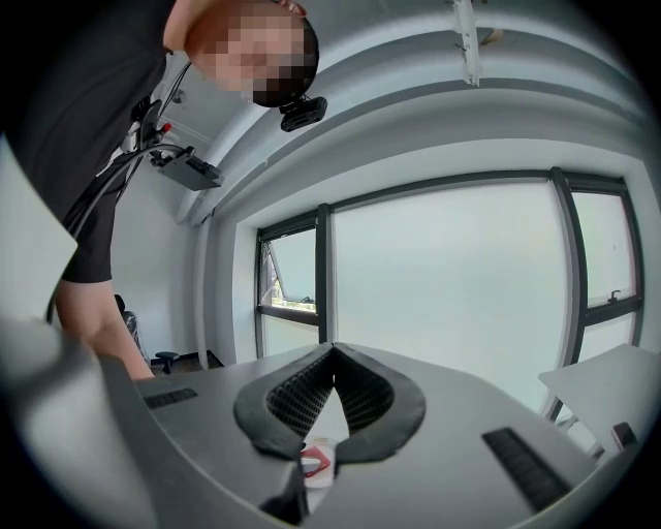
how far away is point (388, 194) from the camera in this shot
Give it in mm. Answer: 931mm, roughly.
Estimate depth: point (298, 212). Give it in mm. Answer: Roughly 1292mm from the viewpoint.
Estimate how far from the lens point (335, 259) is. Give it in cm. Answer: I'd estimate 115.7cm.
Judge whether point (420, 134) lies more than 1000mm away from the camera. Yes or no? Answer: no
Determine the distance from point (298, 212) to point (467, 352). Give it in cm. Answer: Somewhere around 155.8cm.
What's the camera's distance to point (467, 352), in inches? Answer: It's roughly 25.8in from the lens.
